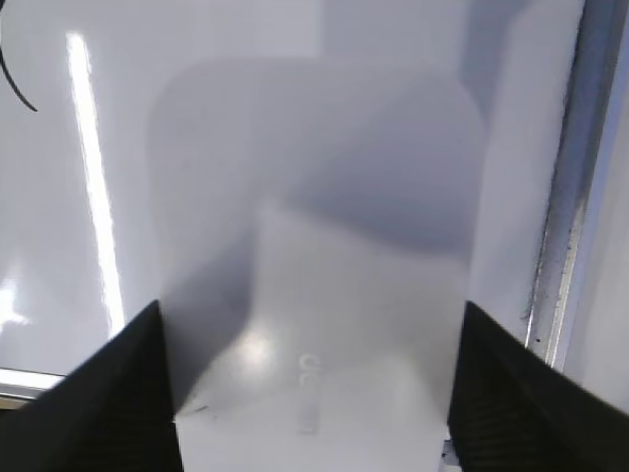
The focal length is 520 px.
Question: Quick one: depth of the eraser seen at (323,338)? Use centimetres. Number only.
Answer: 10.6

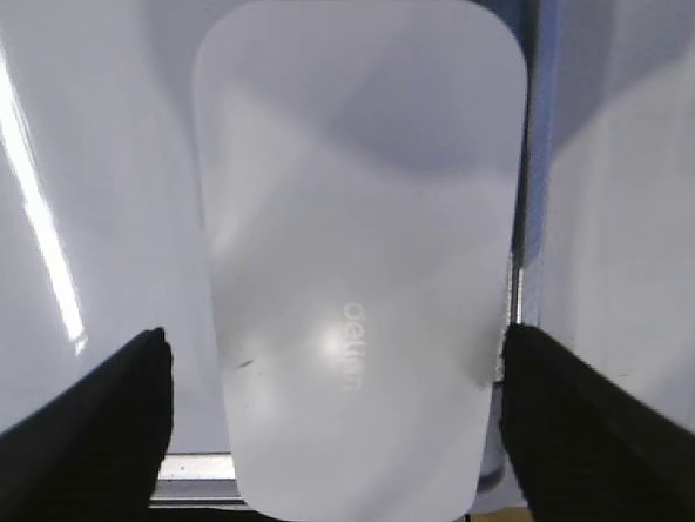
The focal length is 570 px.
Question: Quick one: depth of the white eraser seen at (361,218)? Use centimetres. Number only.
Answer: 12.0

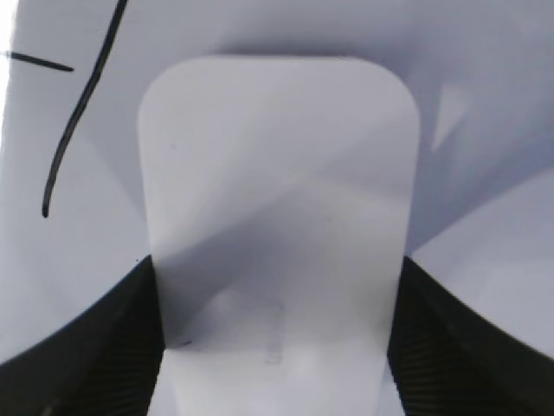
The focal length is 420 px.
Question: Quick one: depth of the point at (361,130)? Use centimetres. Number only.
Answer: 9.4

